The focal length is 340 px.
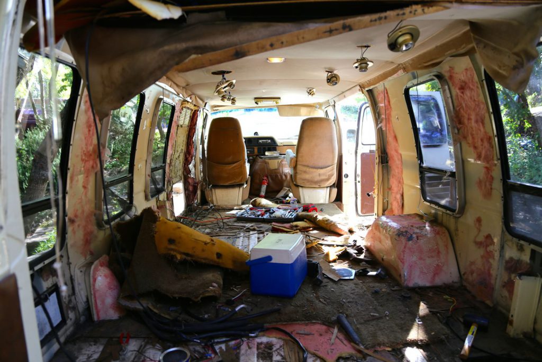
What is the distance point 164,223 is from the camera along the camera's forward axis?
11.3 feet

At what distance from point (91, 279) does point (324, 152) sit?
16.4 feet

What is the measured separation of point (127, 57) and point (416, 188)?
3.83 metres

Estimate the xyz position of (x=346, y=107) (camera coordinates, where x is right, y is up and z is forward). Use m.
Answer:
(1.66, 1.59, 7.32)

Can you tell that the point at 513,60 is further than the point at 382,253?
No

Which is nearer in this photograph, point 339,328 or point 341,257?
point 339,328

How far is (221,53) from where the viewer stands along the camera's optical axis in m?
1.90

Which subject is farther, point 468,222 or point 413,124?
point 413,124

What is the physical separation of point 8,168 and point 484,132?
11.3 ft

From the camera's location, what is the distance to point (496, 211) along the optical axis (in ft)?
9.73

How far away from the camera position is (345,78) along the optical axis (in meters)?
5.17

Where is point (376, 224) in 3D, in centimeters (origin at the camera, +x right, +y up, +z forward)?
(132, -55, 422)

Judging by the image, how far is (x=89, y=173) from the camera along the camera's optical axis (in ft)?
10.3

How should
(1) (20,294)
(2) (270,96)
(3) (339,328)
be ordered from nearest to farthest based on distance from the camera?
1. (1) (20,294)
2. (3) (339,328)
3. (2) (270,96)

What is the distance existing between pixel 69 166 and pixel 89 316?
1.34 metres

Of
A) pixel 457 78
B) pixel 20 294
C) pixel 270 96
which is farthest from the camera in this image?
pixel 270 96

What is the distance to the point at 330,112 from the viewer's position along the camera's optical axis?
775 cm

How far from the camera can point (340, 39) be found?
9.93ft

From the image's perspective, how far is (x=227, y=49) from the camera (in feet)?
6.07

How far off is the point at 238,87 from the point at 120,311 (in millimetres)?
4268

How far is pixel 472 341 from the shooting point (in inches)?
99.3

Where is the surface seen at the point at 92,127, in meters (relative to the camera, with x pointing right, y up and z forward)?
(-1.64, 0.49, 3.08)

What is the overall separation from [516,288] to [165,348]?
2.70m
